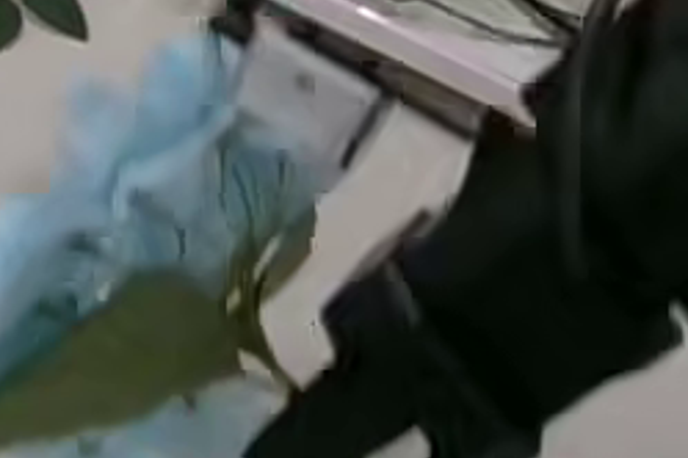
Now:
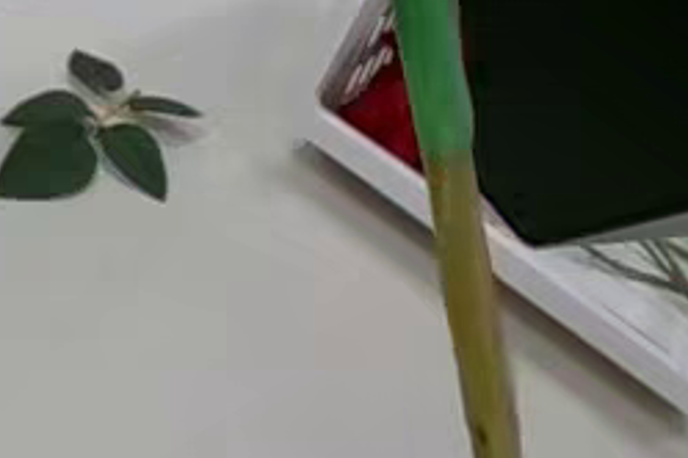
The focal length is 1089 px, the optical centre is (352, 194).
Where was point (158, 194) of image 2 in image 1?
[80, 36]
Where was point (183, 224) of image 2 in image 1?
[100, 59]
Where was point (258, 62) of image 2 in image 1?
out of view
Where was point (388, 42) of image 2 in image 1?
out of view
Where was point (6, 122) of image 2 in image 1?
out of view
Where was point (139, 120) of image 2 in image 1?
out of view
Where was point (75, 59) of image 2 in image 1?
out of view
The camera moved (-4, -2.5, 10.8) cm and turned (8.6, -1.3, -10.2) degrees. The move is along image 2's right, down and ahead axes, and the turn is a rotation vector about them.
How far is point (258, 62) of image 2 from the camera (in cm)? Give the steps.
In image 1: out of view, so can't triangulate
Estimated depth ≈ 78.9 cm
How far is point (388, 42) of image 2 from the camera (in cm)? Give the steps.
In image 1: out of view, so can't triangulate
Estimated depth ≈ 75.7 cm
